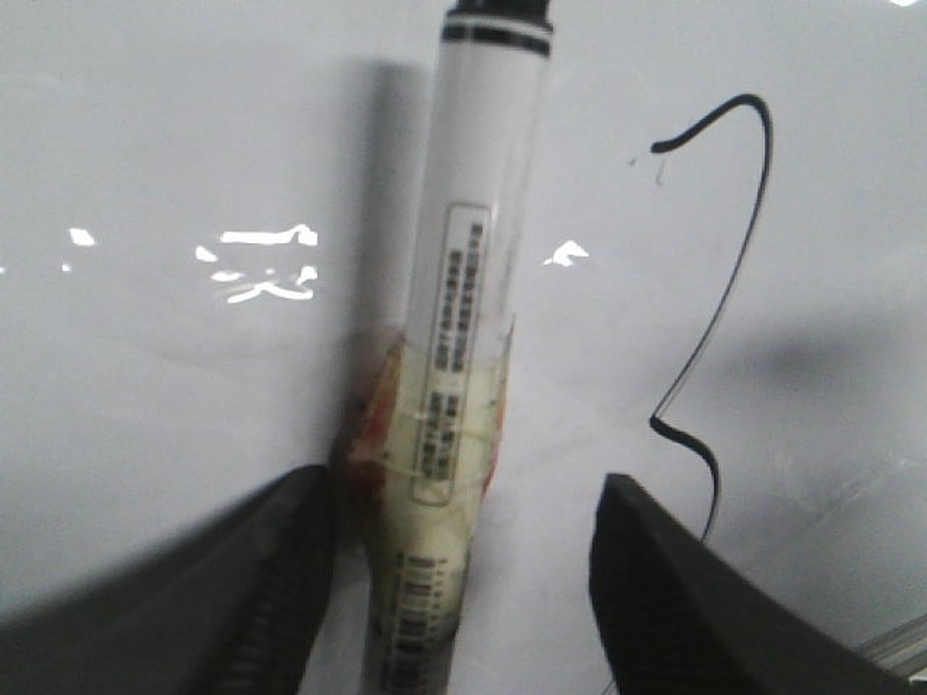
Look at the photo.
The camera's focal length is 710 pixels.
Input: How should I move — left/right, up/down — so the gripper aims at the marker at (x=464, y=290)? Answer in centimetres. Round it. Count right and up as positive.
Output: [+0, +4]
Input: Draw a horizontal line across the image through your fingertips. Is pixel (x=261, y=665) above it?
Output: no
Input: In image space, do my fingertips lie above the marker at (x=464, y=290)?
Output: no
